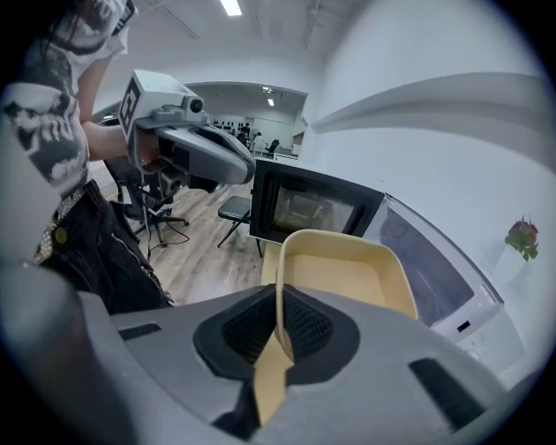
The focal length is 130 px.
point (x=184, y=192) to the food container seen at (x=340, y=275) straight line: 274.5 cm
